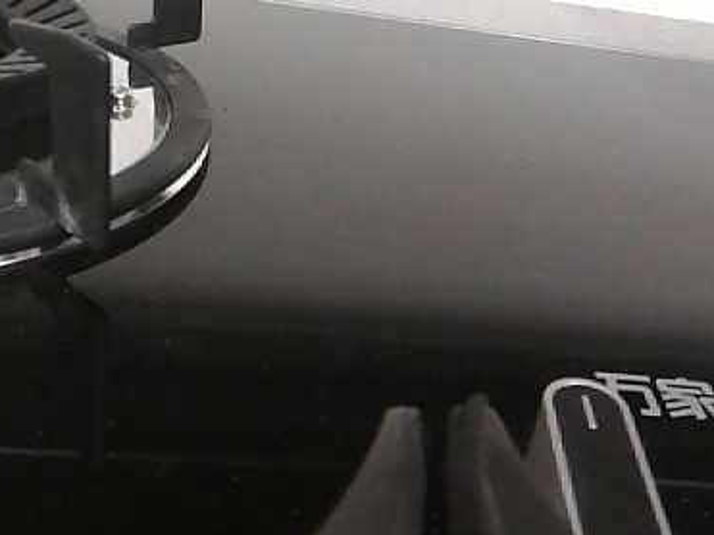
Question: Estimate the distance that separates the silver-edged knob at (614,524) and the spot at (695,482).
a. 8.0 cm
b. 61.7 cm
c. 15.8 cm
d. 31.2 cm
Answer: a.

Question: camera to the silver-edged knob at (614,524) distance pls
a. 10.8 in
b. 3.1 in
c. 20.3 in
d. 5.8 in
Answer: d.

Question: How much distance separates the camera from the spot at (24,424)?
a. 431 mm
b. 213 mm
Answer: b.

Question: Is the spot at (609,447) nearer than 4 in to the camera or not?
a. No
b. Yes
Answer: a.

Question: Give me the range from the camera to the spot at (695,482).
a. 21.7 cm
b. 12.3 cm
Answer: a.

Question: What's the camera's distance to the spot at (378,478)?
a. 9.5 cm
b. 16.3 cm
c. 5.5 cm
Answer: a.

